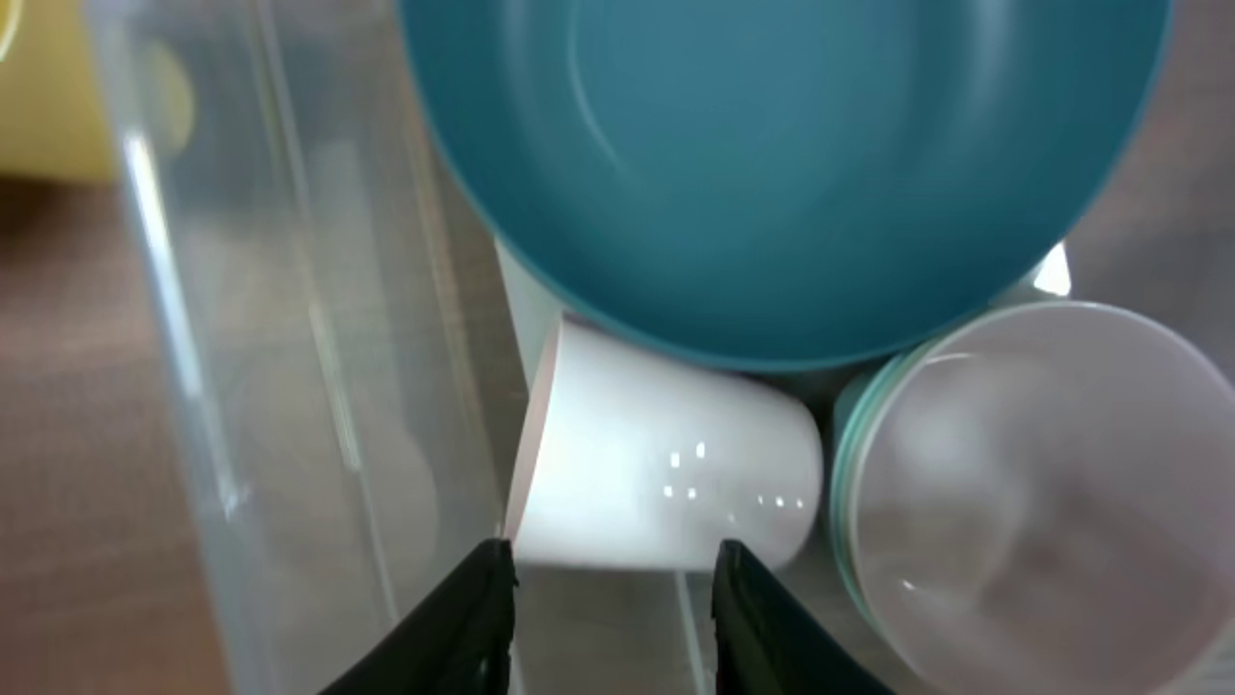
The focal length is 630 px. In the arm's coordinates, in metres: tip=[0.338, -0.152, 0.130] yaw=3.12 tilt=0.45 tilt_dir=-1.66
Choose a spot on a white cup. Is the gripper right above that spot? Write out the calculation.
White cup: pixel (670, 462)
Spot straight below the gripper: (606, 480)
Gap right in the picture ≈ 0.017 m
Gap up in the picture ≈ 0.003 m
Picture right, in the arm's axes = (cos(yaw), sin(yaw)) = (cos(3.12), sin(3.12)) = (-1.000, 0.022)
Picture up, in the arm's axes = (-sin(yaw), cos(yaw)) = (-0.022, -1.000)
Move = gap right · picture right + gap up · picture up = 0.017 · (-1.000, 0.022) + 0.003 · (-0.022, -1.000) = (-0.017, -0.003) m
New position = tip + move = (0.338, -0.152) + (-0.017, -0.003) = (0.321, -0.155) m
Distance to move = √((-0.017)² + (-0.003)²) = 0.017 m
Lined up (within 0.02 m)? 0.017 < 0.02, so yes
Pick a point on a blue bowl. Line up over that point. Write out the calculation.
Blue bowl: pixel (778, 174)
Spot straight below the gripper: (606, 480)
Gap right in the picture ≈ 0.060 m
Gap up in the picture ≈ 0.094 m
Picture right, in the arm's axes = (cos(yaw), sin(yaw)) = (cos(3.12), sin(3.12)) = (-1.000, 0.022)
Picture up, in the arm's axes = (-sin(yaw), cos(yaw)) = (-0.022, -1.000)
Move = gap right · picture right + gap up · picture up = 0.060 · (-1.000, 0.022) + 0.094 · (-0.022, -1.000) = (-0.062, -0.093) m
New position = tip + move = (0.338, -0.152) + (-0.062, -0.093) = (0.276, -0.245) m
Distance to move = √((-0.062)² + (-0.093)²) = 0.112 m
Lined up before moving (within 0.02 m)? 0.112 ≥ 0.02, so no
